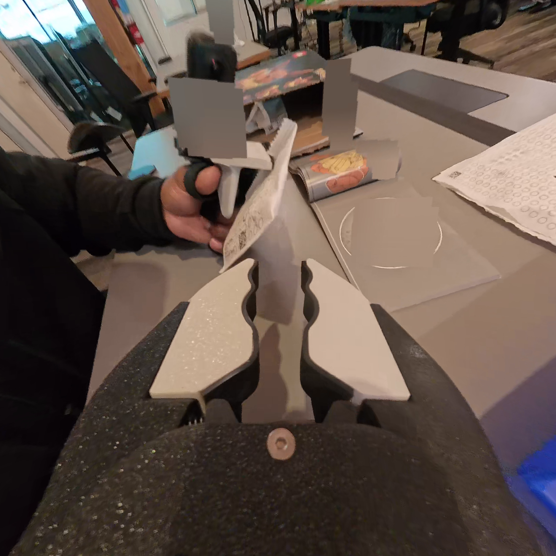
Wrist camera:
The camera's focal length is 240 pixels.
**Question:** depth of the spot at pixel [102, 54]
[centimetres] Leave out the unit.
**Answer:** 178.5

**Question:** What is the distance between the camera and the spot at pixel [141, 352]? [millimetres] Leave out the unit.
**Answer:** 73

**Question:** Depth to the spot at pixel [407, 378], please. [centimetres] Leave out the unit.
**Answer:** 6.7

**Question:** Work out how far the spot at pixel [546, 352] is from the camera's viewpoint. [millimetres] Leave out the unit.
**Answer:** 175

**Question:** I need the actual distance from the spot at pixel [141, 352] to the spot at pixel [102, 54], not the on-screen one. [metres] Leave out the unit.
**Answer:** 2.697

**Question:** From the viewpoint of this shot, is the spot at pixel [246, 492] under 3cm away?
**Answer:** no

